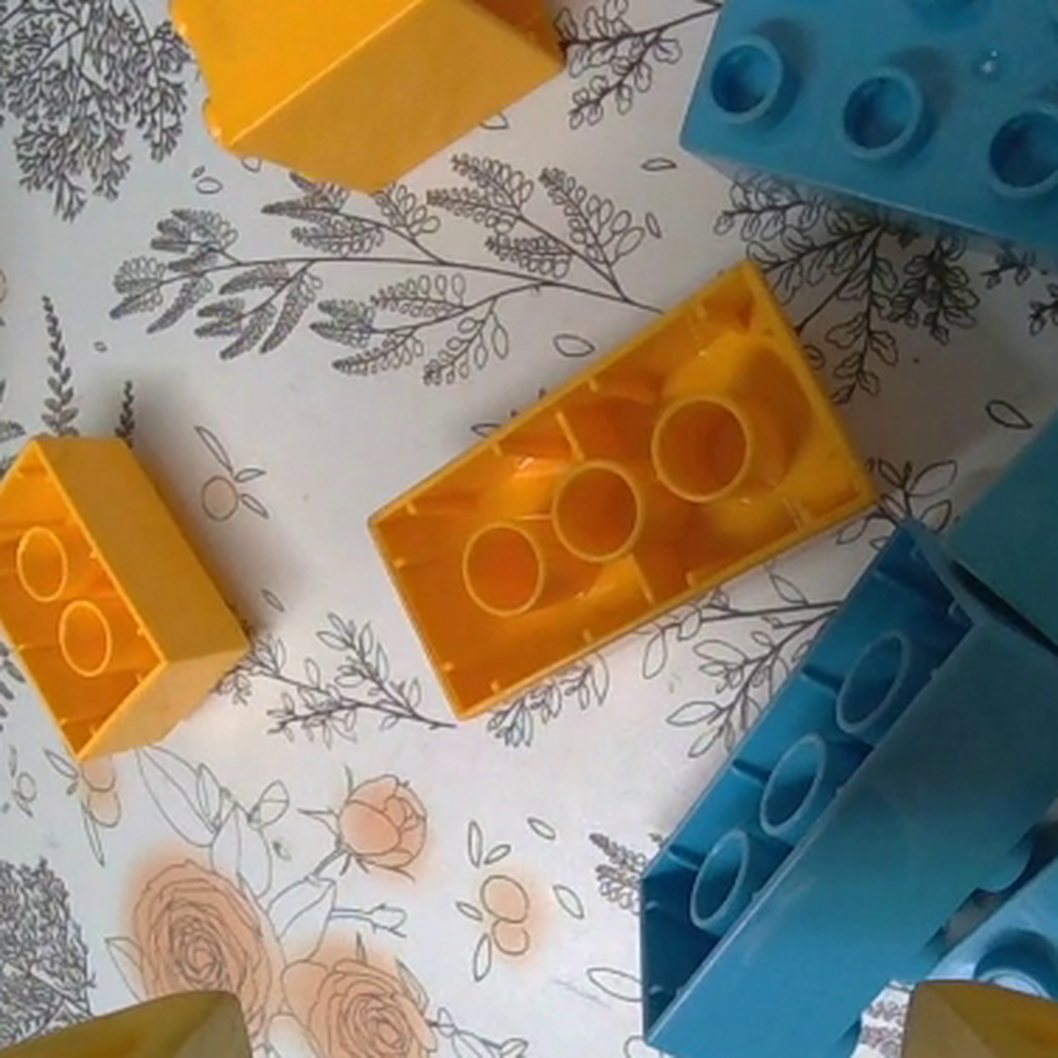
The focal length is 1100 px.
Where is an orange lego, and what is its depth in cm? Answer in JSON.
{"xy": [697, 453], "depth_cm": 13.4}
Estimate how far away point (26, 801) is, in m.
0.236
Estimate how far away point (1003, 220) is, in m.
0.114
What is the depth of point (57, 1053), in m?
0.078
